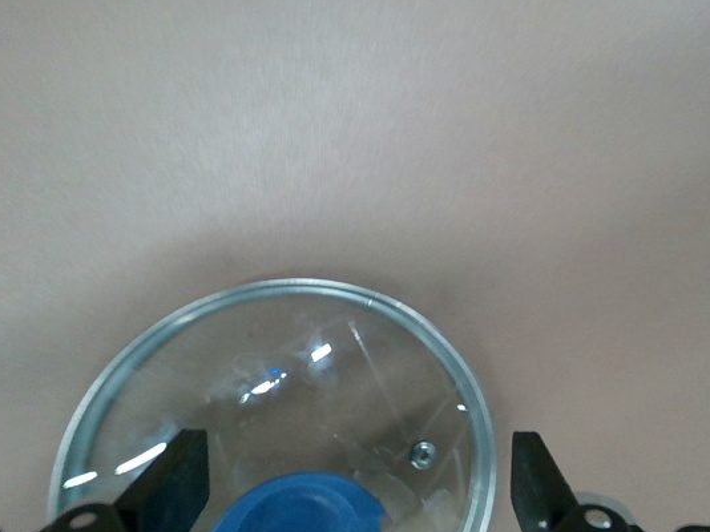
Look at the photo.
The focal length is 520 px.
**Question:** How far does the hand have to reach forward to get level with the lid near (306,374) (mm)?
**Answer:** 40 mm

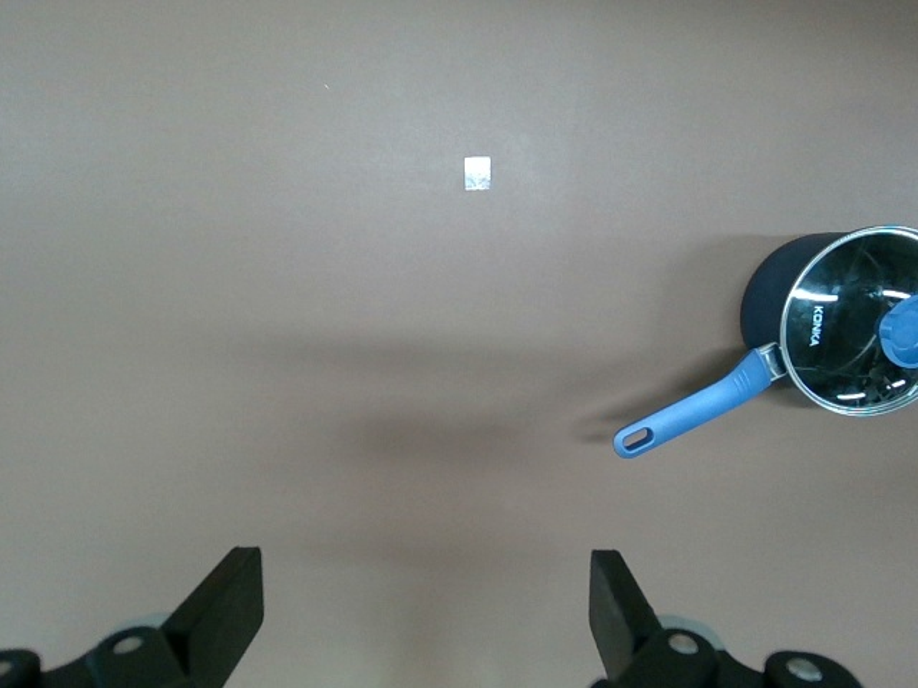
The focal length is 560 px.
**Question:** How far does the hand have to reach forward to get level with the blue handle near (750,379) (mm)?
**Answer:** 338 mm

